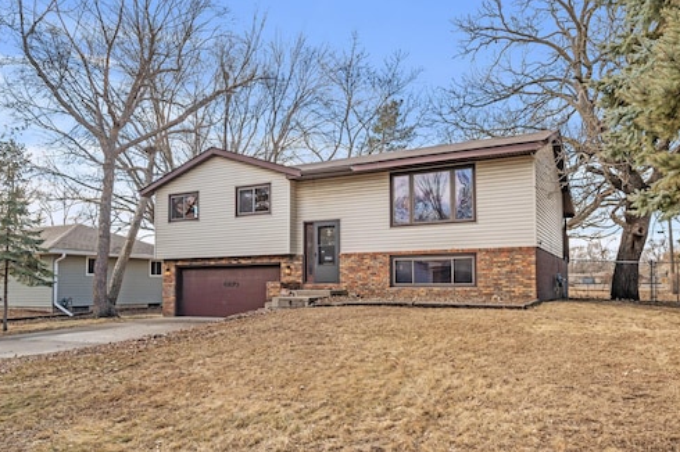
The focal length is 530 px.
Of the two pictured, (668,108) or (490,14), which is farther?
(490,14)

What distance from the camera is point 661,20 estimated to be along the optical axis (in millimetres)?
9039

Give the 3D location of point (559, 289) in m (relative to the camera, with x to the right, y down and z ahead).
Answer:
(6.79, 1.94, 16.20)

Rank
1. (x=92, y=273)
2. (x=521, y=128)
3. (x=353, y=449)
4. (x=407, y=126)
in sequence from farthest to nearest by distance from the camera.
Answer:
(x=407, y=126), (x=92, y=273), (x=521, y=128), (x=353, y=449)

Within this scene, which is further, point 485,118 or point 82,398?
point 485,118

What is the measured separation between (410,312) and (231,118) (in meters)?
18.7

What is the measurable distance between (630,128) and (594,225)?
1196 cm

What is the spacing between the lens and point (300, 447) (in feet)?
14.8

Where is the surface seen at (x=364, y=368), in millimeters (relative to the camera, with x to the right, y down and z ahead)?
(305, 1756, 6587)

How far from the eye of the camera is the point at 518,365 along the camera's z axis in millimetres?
6413

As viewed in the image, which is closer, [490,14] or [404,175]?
[404,175]

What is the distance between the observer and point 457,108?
17.6 meters

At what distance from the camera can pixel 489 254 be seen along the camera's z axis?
12.9 metres

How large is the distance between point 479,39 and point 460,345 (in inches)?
520

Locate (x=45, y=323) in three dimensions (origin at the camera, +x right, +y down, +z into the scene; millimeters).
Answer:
(-9049, 2998, 16662)

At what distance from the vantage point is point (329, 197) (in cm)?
1550

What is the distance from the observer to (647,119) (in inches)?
236

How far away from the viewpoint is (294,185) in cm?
1604

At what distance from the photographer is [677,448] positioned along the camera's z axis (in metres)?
3.97

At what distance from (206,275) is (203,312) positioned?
47.1 inches

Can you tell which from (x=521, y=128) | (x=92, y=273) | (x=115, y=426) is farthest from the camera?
(x=92, y=273)

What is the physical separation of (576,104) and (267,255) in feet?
34.9

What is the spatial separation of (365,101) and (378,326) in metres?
20.5
